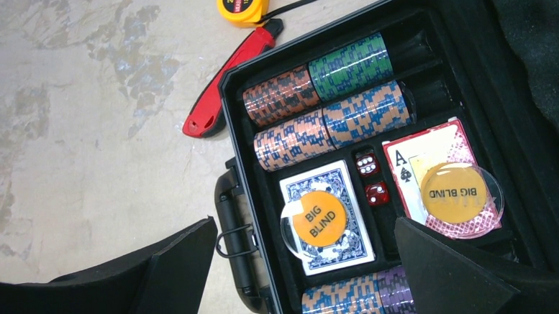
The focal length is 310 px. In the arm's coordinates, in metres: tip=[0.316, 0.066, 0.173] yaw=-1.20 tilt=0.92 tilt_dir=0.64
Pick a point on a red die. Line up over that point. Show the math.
Red die: pixel (378, 197)
Going straight down, the gripper lands at: (357, 206)
Gap right in the image: about 0.018 m
Gap up in the image: about 0.007 m
Image right, in the arm's axes = (cos(yaw), sin(yaw)) = (cos(-1.20), sin(-1.20)) = (0.362, -0.932)
Image up, in the arm's axes = (-sin(yaw), cos(yaw)) = (0.932, 0.362)
Move = gap right * image right + gap up * image up = 0.018 * (0.362, -0.932) + 0.007 * (0.932, 0.362) = (0.013, -0.014) m
New position = tip + move = (0.316, 0.066) + (0.013, -0.014) = (0.329, 0.052) m
Length of the move = sqrt(0.013^2 + (-0.014)^2) = 0.019 m
Lined up already (within 0.02 m)? 0.019 < 0.02, so yes
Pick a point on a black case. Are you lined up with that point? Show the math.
Black case: pixel (465, 78)
Going straight down, the gripper lands at: (357, 206)
Gap right in the image: about 0.090 m
Gap up in the image: about 0.099 m
Image right, in the arm's axes = (cos(yaw), sin(yaw)) = (cos(-1.20), sin(-1.20)) = (0.362, -0.932)
Image up, in the arm's axes = (-sin(yaw), cos(yaw)) = (0.932, 0.362)
Move = gap right * image right + gap up * image up = 0.090 * (0.362, -0.932) + 0.099 * (0.932, 0.362) = (0.125, -0.048) m
New position = tip + move = (0.316, 0.066) + (0.125, -0.048) = (0.441, 0.018) m
Length of the move = sqrt(0.125^2 + (-0.048)^2) = 0.134 m
Lined up (within 0.02 m)? 0.134 >= 0.02, so no
